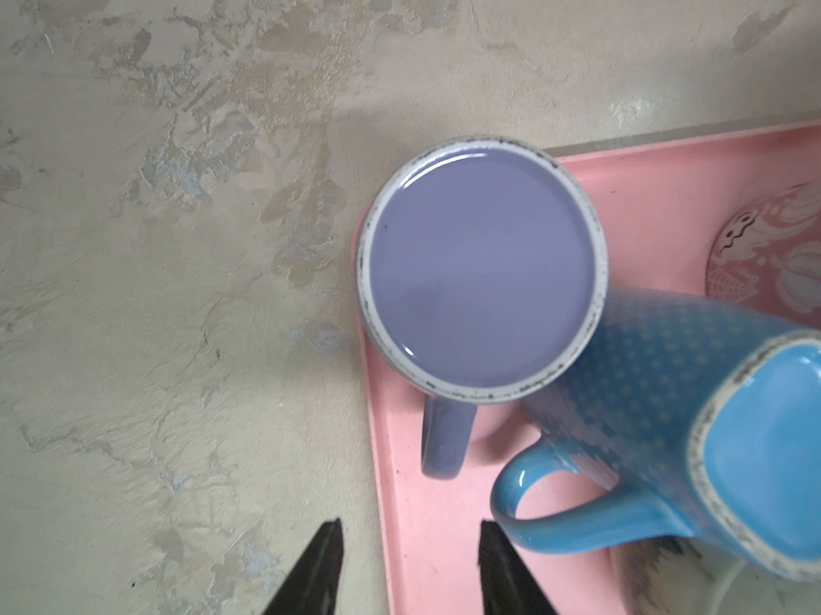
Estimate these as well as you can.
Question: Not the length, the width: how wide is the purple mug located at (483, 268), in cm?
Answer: 7.3 centimeters

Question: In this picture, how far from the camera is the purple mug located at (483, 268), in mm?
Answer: 108 millimeters

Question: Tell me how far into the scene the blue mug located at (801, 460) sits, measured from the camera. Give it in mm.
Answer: 83 millimeters

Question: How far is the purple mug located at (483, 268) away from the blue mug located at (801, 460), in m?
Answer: 0.086 meters

